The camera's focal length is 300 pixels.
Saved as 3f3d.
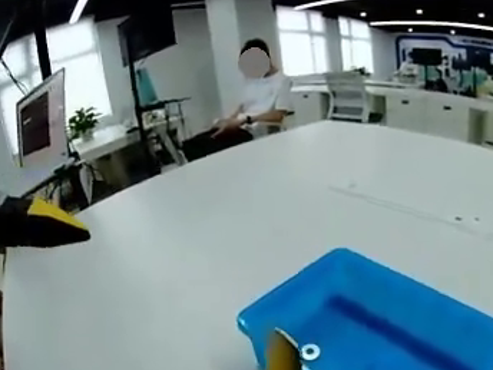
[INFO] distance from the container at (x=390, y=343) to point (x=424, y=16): 6628 millimeters
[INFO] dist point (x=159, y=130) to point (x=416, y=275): 2148 millimeters
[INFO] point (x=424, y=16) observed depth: 4626 millimeters
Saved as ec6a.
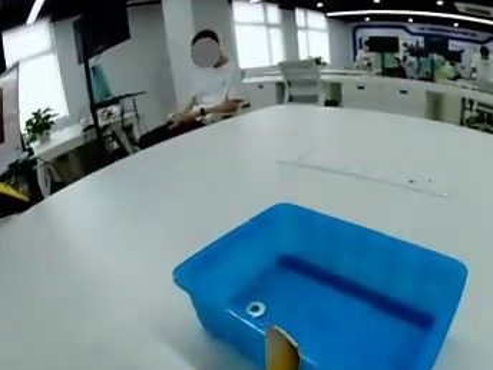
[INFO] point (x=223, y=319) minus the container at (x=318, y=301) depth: -40 millimeters
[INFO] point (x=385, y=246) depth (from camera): 198 millimeters
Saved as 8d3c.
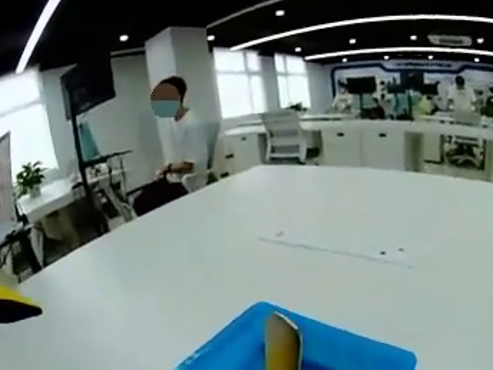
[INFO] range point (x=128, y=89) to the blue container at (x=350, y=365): 4854 millimeters
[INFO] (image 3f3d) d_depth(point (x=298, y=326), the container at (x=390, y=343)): 35 millimeters
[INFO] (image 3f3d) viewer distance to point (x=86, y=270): 399 millimeters
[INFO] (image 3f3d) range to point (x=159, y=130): 2188 millimeters
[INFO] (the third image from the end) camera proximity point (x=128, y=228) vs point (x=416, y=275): point (x=416, y=275)
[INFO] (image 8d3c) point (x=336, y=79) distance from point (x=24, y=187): 5816 millimeters
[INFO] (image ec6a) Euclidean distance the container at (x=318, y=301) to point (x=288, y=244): 64 millimeters
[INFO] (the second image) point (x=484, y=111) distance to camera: 3402 millimeters
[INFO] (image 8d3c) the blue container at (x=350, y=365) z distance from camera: 220 millimeters
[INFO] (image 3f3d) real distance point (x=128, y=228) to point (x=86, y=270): 123 millimeters
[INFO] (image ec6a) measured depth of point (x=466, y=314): 173 millimeters
